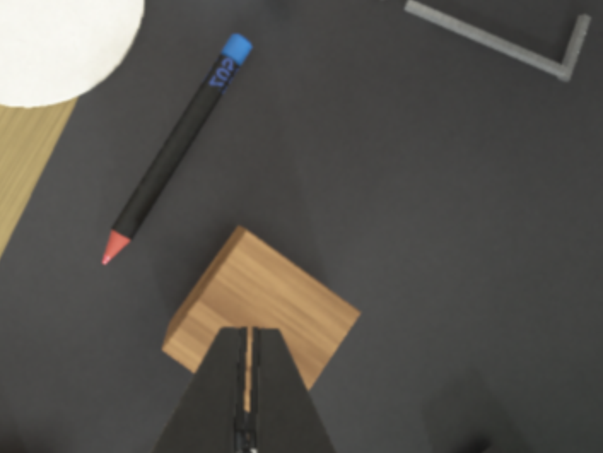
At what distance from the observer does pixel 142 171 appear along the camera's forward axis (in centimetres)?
24.9

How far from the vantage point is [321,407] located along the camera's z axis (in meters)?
0.266

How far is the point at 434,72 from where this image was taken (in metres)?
0.269

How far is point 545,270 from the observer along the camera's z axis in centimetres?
28.0

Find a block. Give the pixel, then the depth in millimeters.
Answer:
(263, 303), 210 millimeters

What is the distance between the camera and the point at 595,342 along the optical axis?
0.935 feet

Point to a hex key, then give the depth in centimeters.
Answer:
(504, 45), 26.9 centimeters

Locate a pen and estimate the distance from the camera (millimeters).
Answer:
(176, 144), 241 millimeters

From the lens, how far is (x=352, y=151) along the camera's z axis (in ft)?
0.866

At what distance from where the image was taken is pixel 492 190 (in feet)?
0.902

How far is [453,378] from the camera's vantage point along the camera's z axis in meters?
0.275
